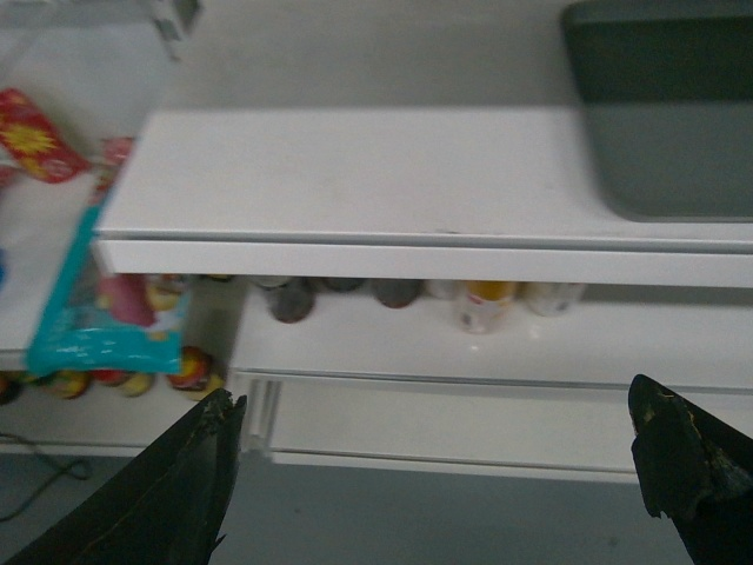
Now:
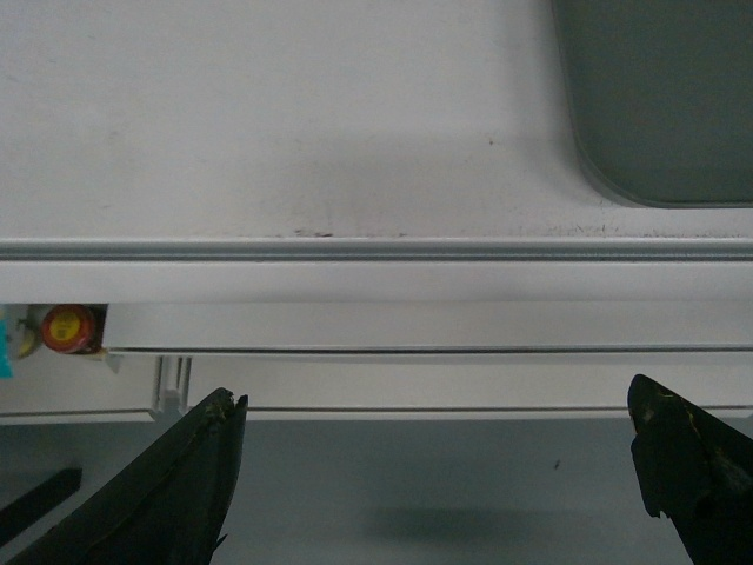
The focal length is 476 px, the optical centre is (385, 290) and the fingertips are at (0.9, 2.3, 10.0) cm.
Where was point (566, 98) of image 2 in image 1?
[593, 163]
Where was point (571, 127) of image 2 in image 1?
[596, 177]
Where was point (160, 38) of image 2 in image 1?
[355, 132]
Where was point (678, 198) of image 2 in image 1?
[666, 213]
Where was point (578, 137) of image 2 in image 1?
[600, 178]
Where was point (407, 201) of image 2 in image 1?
[501, 216]
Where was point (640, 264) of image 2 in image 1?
[644, 253]
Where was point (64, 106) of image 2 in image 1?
[302, 167]
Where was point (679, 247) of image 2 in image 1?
[668, 244]
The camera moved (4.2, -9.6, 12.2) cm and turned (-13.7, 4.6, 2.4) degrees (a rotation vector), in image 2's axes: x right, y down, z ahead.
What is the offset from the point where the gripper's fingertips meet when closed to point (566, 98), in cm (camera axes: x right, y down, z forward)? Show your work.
Same point in image 1: (593, 163)
Lens distortion: small
Corrected for the turn = (593, 163) rotated by (13.7, -4.6, -2.4) degrees = (559, 28)
Disparity in y = 28 − 98 = -70 px
Pixels from centre = 28 − 290 = -262 px
Depth = (focal length × move down − pixels from centre × move ahead) ÷ disparity = (476 × (-9.6) − (-262) × 12.2) ÷ (-70) = (-4569.6 − (-3196.4)) ÷ (-70) = -1373.2 ÷ (-70) = 19.6 cm
Right of the camera = (x − centre x) × depth ÷ focal length = (566 − 385) × 19.6 ÷ 476 = 7.5 cm
Down from the camera = (y − centre y) × depth ÷ focal length = (98 − 290) × 19.6 ÷ 476 = -7.9 cm
From the fingertips = (right, down, depth) − fingertips = (7.5, -7.9, 19.6) − (0.9, 2.3, 10.0) = (6.6, -10.2, 9.6) cm
If I closed now, would that point be between the fingertips? no
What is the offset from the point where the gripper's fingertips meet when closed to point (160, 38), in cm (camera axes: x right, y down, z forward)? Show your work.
Same point in image 1: (355, 132)
Lens distortion: small
Corrected for the turn = (355, 132) rotated by (13.7, -4.6, -2.4) degrees = (300, -8)
Disparity in x = 300 − 160 = 140 px
Pixels from centre = 300 − 385 = -85 px
Depth = (focal length × move right − pixels from centre × move ahead) ÷ disparity = (476 × 4.2 − (-85) × 12.2) ÷ 140 = (1999.2 − (-1037)) ÷ 140 = 3036.2 ÷ 140 = 21.7 cm
Right of the camera = (x − centre x) × depth ÷ focal length = (160 − 385) × 21.7 ÷ 476 = -10.3 cm
Down from the camera = (y − centre y) × depth ÷ focal length = (38 − 290) × 21.7 ÷ 476 = -11.5 cm
From the fingertips = (right, down, depth) − fingertips = (-10.3, -11.5, 21.7) − (0.9, 2.3, 10.0) = (-11.2, -13.8, 11.7) cm
If I closed now, would that point be between the fingertips? no
